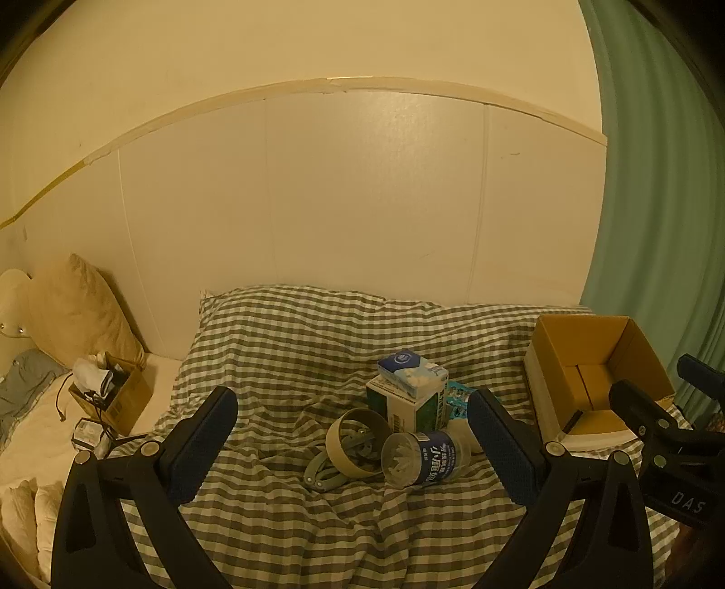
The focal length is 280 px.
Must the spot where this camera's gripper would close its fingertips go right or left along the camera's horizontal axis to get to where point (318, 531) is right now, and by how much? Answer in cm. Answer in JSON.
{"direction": "left", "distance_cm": 2.9}

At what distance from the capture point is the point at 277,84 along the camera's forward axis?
33.6 cm

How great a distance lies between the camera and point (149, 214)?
44.9 cm

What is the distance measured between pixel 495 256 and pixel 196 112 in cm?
61.9

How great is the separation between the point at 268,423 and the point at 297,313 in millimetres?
183

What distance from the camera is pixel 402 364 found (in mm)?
304

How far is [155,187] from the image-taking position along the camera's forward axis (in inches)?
16.56

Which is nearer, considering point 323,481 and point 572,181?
point 323,481

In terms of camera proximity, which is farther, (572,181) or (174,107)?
(572,181)

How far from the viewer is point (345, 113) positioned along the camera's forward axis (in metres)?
0.36

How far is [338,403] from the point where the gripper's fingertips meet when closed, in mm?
250

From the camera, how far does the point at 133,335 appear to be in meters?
0.58

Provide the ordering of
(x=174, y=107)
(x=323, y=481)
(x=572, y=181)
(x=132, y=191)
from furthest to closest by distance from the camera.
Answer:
(x=132, y=191), (x=572, y=181), (x=174, y=107), (x=323, y=481)

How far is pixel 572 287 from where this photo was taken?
19.15 inches

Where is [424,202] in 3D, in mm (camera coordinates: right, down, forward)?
(121, -179, 434)

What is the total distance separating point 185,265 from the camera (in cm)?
50.7

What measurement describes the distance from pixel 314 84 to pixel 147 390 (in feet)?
2.33

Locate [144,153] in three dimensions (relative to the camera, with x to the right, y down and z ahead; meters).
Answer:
(-0.422, -0.317, 0.380)

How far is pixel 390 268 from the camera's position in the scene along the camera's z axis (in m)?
0.50

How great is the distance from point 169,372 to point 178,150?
1.722ft

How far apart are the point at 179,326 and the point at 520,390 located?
2.355 feet

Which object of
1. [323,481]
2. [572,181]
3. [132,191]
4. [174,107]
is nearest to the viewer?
[323,481]

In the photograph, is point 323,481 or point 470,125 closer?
point 323,481

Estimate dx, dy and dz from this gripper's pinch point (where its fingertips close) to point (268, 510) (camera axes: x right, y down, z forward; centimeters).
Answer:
(-7.4, 14.1, 6.0)

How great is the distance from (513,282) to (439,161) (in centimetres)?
27.7

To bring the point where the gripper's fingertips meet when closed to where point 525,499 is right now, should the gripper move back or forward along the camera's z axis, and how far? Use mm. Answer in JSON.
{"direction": "back", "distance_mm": 76}

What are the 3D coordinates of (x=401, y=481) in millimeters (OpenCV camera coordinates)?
(48, 169, 234)
